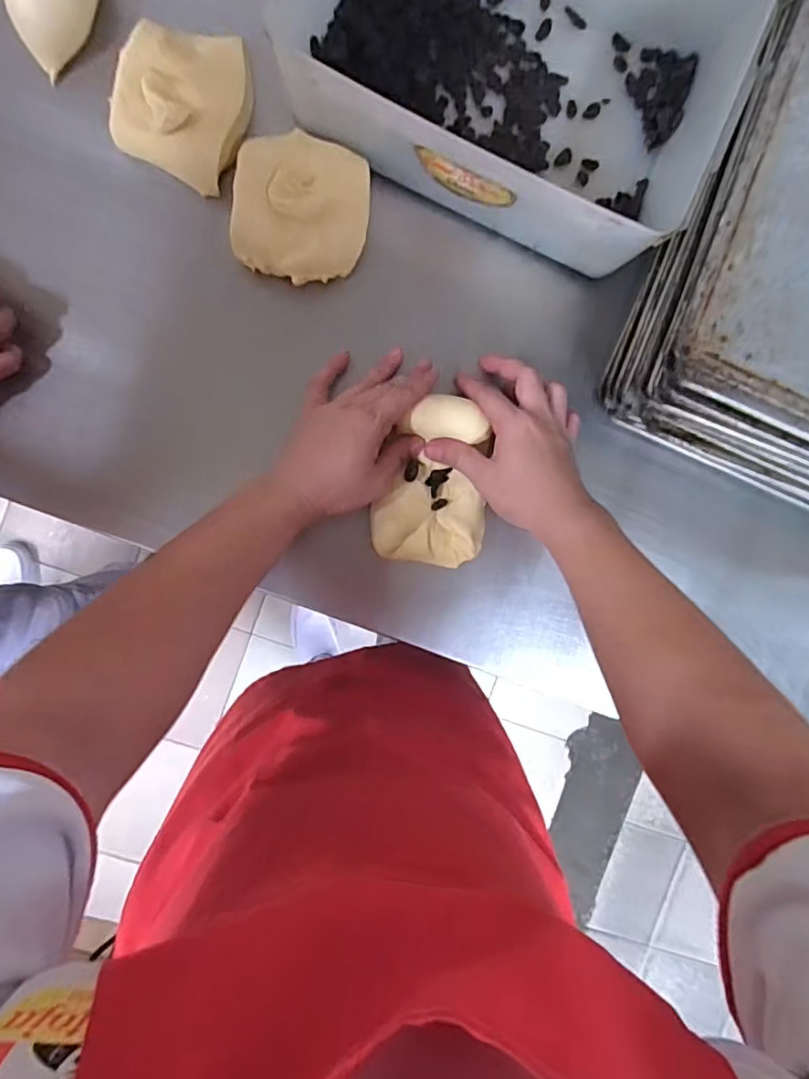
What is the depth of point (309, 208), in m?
0.45
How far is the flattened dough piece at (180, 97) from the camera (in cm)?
46.3
